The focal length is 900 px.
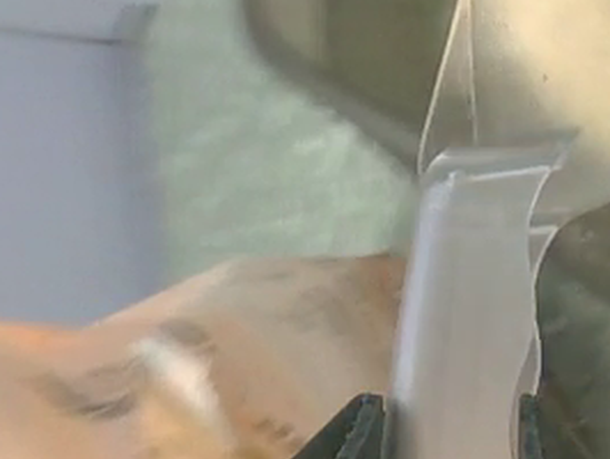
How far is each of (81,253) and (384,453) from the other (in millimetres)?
803

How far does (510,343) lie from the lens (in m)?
0.143

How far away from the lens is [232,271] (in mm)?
396

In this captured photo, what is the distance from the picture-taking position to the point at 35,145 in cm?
93.7

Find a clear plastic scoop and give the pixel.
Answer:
[537, 37]

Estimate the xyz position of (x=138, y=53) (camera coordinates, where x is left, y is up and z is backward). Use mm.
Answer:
(162, 175, -977)

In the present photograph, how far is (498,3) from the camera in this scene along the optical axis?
16.5 cm

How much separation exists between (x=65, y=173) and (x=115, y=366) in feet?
2.103

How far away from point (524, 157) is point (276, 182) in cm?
49.8

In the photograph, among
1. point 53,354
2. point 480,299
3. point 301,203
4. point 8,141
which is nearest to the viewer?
point 480,299

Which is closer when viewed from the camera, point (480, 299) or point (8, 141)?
point (480, 299)

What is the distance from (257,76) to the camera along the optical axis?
68.6cm

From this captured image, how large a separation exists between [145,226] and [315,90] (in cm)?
61.0

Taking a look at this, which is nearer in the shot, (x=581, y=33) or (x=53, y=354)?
(x=581, y=33)

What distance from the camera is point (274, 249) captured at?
0.657m

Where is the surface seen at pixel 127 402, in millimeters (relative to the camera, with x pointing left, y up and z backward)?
(58, -58, -312)

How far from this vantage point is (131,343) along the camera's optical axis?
0.329m

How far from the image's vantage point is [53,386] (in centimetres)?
32.2
